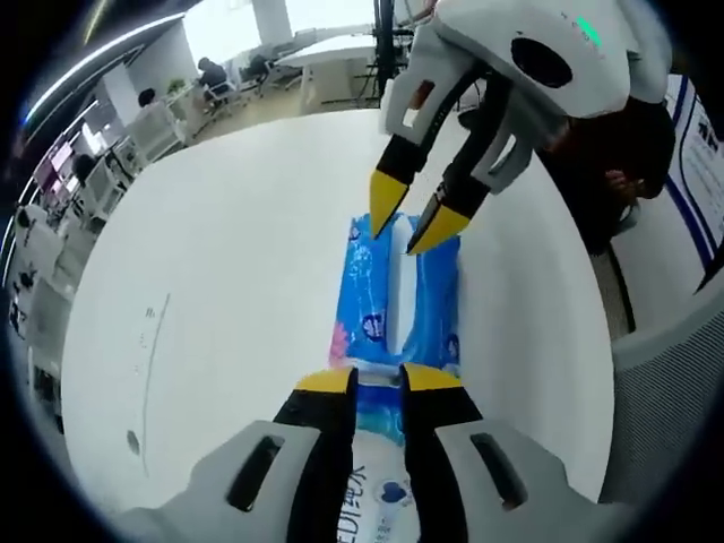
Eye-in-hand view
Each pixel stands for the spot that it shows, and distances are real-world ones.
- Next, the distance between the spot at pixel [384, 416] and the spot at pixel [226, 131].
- 3146mm
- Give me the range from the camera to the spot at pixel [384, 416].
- 121mm
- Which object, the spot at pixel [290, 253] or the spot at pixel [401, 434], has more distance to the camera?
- The spot at pixel [290, 253]
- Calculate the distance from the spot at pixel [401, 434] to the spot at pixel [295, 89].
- 3734mm
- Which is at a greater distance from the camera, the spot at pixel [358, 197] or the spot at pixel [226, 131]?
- The spot at pixel [226, 131]
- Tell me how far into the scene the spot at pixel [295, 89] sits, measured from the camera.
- 2618mm
